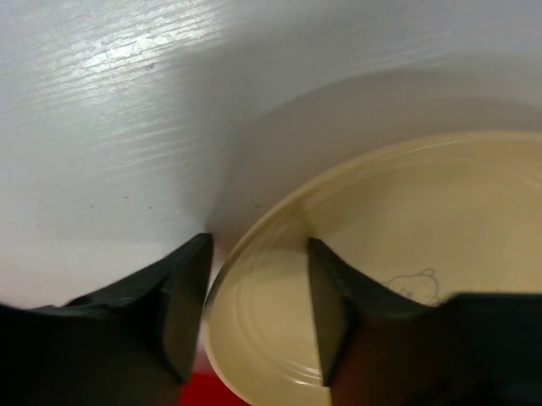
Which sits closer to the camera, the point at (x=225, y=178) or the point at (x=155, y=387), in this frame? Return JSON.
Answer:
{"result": "point at (x=155, y=387)"}
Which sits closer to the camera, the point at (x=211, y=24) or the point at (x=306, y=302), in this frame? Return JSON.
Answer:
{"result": "point at (x=211, y=24)"}
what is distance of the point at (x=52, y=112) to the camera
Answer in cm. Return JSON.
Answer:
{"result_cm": 11.9}
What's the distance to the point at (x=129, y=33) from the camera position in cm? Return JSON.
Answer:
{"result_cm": 10.7}
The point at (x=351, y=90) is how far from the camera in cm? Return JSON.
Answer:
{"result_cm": 12.0}
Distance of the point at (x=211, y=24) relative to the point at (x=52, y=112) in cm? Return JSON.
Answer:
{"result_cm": 6.6}
